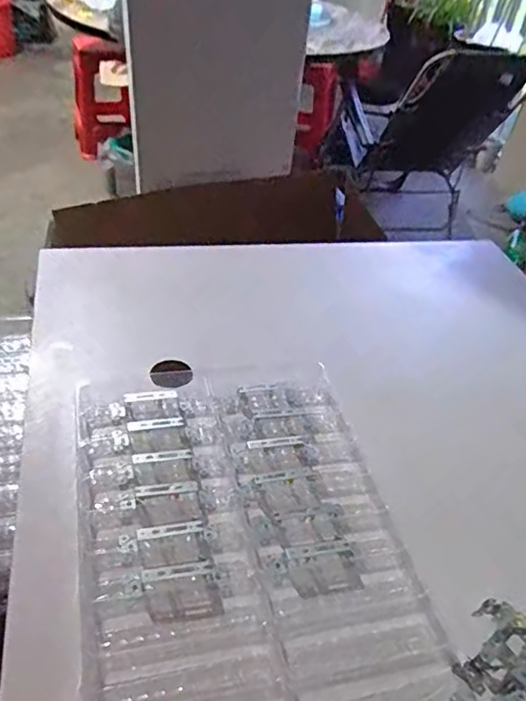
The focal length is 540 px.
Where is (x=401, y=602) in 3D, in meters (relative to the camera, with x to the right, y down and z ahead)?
(0.142, 0.258, 0.517)

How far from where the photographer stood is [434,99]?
7.726 ft

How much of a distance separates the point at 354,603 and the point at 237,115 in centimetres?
189.6

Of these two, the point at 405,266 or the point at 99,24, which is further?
the point at 99,24

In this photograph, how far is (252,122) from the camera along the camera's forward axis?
2122 millimetres

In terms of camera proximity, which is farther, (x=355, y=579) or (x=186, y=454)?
(x=186, y=454)

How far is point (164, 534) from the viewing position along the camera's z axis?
0.540 m

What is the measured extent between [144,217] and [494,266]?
1282 mm

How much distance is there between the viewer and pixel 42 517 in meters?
0.560

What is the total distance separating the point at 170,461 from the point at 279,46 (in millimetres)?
1722

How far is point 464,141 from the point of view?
8.512ft

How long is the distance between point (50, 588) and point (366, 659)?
0.319m

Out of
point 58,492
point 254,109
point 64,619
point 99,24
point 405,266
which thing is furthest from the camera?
point 99,24

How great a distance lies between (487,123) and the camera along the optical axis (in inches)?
97.81

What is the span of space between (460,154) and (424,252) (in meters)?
1.796

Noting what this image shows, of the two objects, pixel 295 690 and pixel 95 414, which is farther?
pixel 95 414

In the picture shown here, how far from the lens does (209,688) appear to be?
1.427 feet

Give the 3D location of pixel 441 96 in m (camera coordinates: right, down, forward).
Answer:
(0.696, -0.955, 2.352)

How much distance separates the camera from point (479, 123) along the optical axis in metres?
2.503

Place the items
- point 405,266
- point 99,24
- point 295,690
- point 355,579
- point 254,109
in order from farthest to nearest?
point 99,24 → point 254,109 → point 405,266 → point 355,579 → point 295,690

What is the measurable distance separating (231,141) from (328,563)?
1.869 m

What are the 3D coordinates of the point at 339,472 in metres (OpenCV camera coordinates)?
(0.095, 0.153, 0.651)

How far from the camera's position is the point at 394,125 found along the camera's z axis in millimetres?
2504
